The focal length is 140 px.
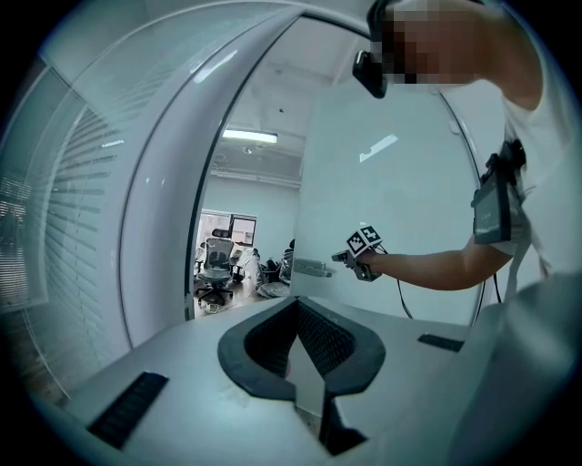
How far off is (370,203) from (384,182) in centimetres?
11.6

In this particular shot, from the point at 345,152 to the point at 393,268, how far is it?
2.108 ft

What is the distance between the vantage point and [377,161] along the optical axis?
21.93 inches

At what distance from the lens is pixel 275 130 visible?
2561mm

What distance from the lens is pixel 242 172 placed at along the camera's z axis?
3775mm

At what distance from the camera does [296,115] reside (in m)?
2.122

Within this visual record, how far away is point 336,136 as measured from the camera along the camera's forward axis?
2.333 ft

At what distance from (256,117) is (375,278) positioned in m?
3.180

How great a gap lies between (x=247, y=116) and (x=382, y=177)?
291.8 centimetres

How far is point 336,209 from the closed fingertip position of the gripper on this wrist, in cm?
63.5

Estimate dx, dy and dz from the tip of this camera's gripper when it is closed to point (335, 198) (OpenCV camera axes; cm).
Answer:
(21.6, -22.5, 58.1)

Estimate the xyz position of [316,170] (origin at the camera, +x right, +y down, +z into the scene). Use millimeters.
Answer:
(144, -371, 789)

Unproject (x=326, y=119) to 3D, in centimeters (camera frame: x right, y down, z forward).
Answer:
(23.5, -76.2, 76.8)

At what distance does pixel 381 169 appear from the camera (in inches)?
21.46

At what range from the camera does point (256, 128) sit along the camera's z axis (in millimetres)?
2506

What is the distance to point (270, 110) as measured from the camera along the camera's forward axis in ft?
6.727

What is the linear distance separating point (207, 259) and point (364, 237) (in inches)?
114.54

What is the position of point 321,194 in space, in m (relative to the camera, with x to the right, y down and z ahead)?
(0.164, -0.210, 0.749)

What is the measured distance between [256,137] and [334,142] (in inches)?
72.83

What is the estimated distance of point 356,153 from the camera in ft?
2.069
